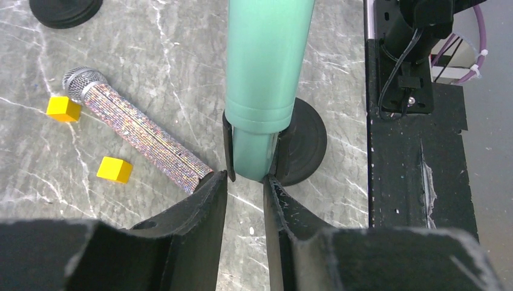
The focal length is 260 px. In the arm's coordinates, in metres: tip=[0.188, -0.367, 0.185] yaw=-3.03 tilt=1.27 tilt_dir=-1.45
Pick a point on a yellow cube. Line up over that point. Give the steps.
Yellow cube: pixel (114, 170)
Going straight down, the gripper lands at: (245, 177)
Gap right in the picture ≈ -0.164 m
Gap up in the picture ≈ 0.049 m
Picture right, in the arm's axes = (cos(yaw), sin(yaw)) = (cos(-3.03), sin(-3.03)) = (-0.994, -0.111)
Picture up, in the arm's axes = (-sin(yaw), cos(yaw)) = (0.111, -0.994)
Move = gap right · picture right + gap up · picture up = -0.164 · (-0.994, -0.111) + 0.049 · (0.111, -0.994) = (0.168, -0.031) m
Goal = tip + move = (0.188, -0.367) + (0.168, -0.031) = (0.356, -0.398) m
Distance to move = √(0.168² + (-0.031)²) = 0.171 m
Already lined up (within 0.02 m)? 0.171 ≥ 0.02, so no
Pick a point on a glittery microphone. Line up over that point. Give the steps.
Glittery microphone: pixel (89, 91)
Going straight down, the gripper lands at: (245, 177)
Gap right in the picture ≈ -0.203 m
Gap up in the picture ≈ 0.140 m
Picture right, in the arm's axes = (cos(yaw), sin(yaw)) = (cos(-3.03), sin(-3.03)) = (-0.994, -0.111)
Picture up, in the arm's axes = (-sin(yaw), cos(yaw)) = (0.111, -0.994)
Move = gap right · picture right + gap up · picture up = -0.203 · (-0.994, -0.111) + 0.140 · (0.111, -0.994) = (0.217, -0.117) m
Goal = tip + move = (0.188, -0.367) + (0.217, -0.117) = (0.405, -0.484) m
Distance to move = √(0.217² + (-0.117)²) = 0.247 m
Already lined up (within 0.02 m)? 0.247 ≥ 0.02, so no
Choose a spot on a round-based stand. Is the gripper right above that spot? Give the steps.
Round-based stand: pixel (61, 14)
Going straight down, the gripper lands at: (245, 177)
Gap right in the picture ≈ -0.300 m
Gap up in the picture ≈ 0.295 m
Picture right, in the arm's axes = (cos(yaw), sin(yaw)) = (cos(-3.03), sin(-3.03)) = (-0.994, -0.111)
Picture up, in the arm's axes = (-sin(yaw), cos(yaw)) = (0.111, -0.994)
Move = gap right · picture right + gap up · picture up = -0.300 · (-0.994, -0.111) + 0.295 · (0.111, -0.994) = (0.331, -0.260) m
Goal = tip + move = (0.188, -0.367) + (0.331, -0.260) = (0.519, -0.627) m
Distance to move = √(0.331² + (-0.260)²) = 0.421 m
Lined up (within 0.02 m)? 0.421 ≥ 0.02, so no
